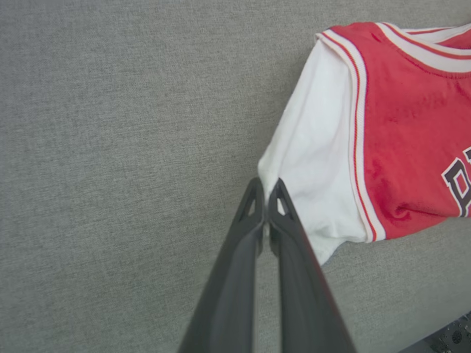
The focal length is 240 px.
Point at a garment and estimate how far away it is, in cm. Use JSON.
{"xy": [417, 99], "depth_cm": 18.7}
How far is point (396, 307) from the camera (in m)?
0.200
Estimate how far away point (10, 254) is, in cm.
13.8
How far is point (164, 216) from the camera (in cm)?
15.9
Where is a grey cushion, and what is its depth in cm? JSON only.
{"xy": [116, 97], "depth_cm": 16.1}
